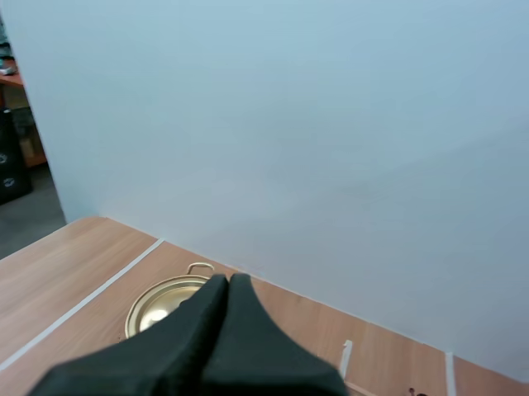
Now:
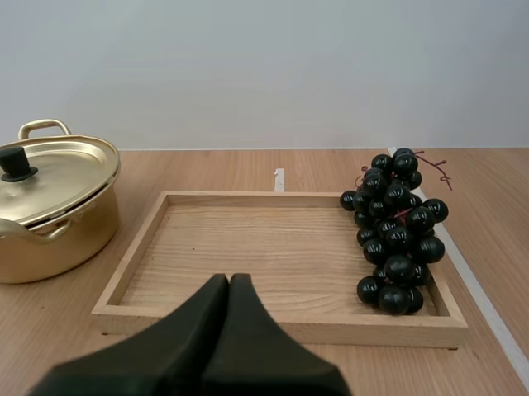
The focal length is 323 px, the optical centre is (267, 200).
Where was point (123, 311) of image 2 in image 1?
out of view
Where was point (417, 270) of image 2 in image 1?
out of view
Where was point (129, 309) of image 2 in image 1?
out of view
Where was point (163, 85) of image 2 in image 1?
[284, 247]
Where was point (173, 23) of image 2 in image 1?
[306, 219]
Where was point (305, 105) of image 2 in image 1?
[385, 298]
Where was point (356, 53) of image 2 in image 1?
[436, 283]
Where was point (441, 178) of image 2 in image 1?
out of view
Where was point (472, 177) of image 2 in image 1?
out of view
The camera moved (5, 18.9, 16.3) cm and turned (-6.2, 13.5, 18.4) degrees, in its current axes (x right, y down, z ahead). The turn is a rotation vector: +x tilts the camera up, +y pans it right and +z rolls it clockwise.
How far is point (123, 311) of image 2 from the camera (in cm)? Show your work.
Same point in image 1: out of view, so can't triangulate
Estimated depth ≈ 23.1 cm
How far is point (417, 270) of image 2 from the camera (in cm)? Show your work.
Same point in image 1: out of view, so can't triangulate
Estimated depth ≈ 23.6 cm
